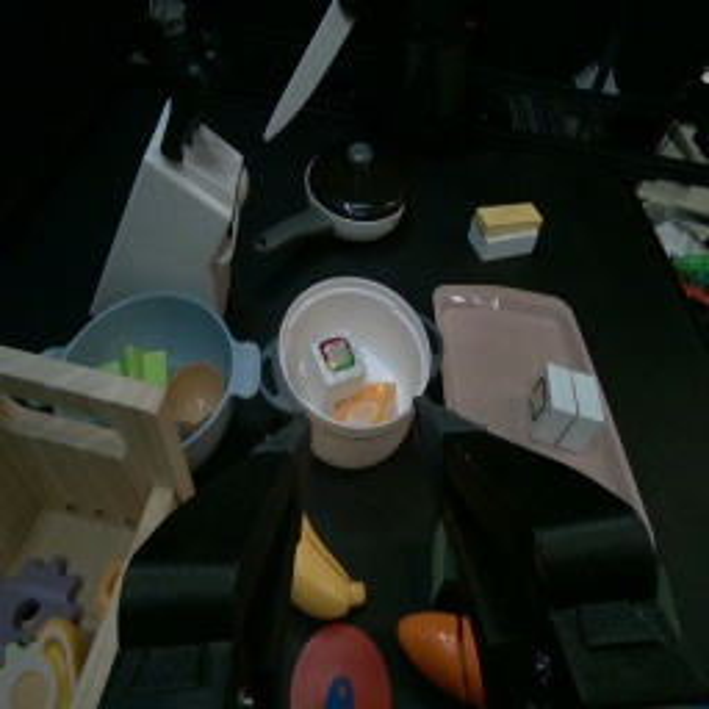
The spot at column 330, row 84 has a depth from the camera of 0.726m.
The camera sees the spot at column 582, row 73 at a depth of 0.749m.
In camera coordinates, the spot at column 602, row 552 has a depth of 0.056m.
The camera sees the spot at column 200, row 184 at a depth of 0.346m.
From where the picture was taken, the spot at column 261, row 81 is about 0.714m away.
